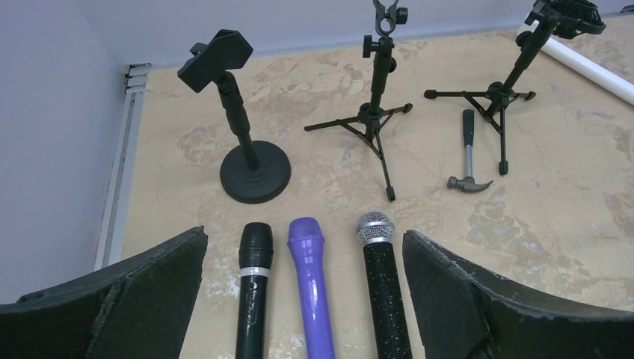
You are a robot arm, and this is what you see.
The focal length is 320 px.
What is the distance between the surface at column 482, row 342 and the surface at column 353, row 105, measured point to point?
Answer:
The actual distance between the surface at column 482, row 342 and the surface at column 353, row 105 is close to 53.3 cm.
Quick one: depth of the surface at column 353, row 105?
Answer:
Looking through the camera, the surface at column 353, row 105 is about 57.9 cm away.
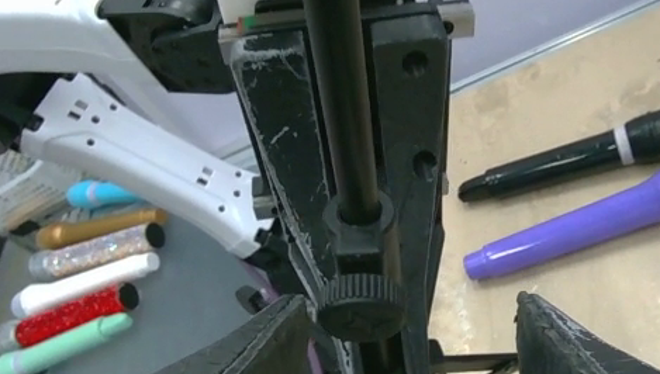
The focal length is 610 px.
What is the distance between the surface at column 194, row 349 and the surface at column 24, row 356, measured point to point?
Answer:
The actual distance between the surface at column 194, row 349 and the surface at column 24, row 356 is close to 26.9 cm.
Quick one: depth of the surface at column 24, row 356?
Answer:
Looking through the camera, the surface at column 24, row 356 is about 84.2 cm away.
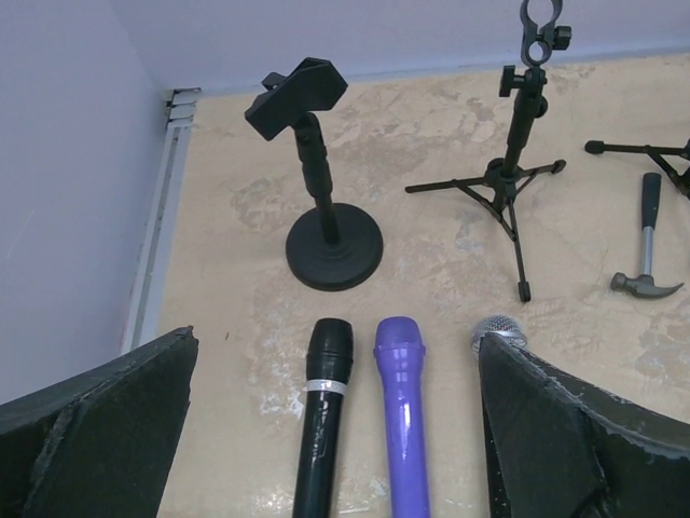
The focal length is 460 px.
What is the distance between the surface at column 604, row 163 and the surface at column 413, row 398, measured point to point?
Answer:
The actual distance between the surface at column 604, row 163 and the surface at column 413, row 398 is close to 37.9 cm.
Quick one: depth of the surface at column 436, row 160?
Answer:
Looking through the camera, the surface at column 436, row 160 is about 58.1 cm away.
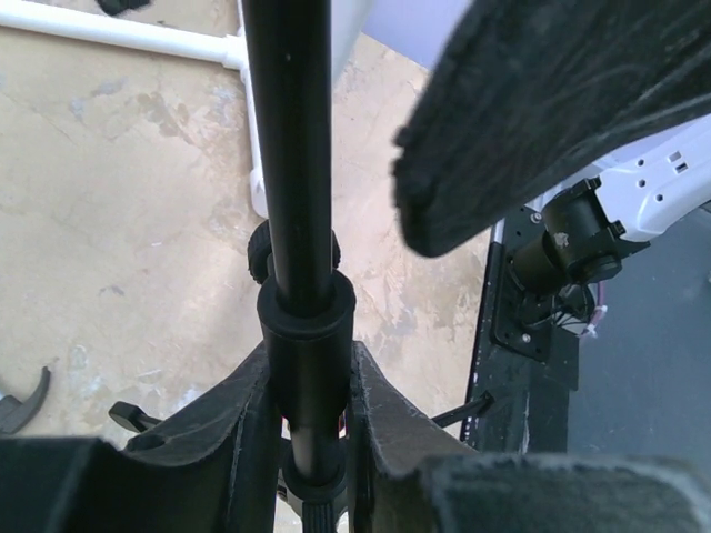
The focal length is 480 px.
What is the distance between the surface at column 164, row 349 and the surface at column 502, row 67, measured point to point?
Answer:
The actual distance between the surface at column 164, row 349 and the surface at column 502, row 67 is close to 38.8 cm.
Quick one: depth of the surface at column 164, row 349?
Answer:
Looking through the camera, the surface at column 164, row 349 is about 38.0 cm away.
